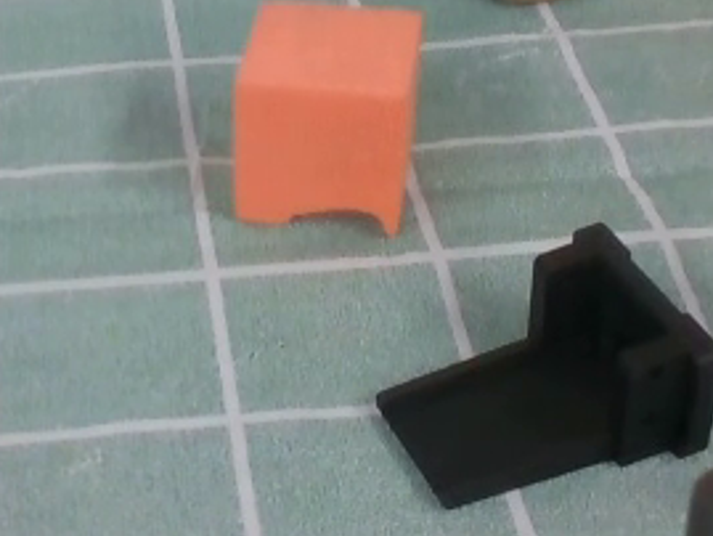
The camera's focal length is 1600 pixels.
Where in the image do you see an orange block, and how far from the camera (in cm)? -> 327,112, 33.1 cm
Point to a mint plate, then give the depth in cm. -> I can't find the mint plate in this picture.
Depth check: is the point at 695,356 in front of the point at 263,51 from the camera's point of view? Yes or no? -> Yes.
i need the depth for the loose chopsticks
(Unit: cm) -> No loose chopsticks in view, so I can't say.
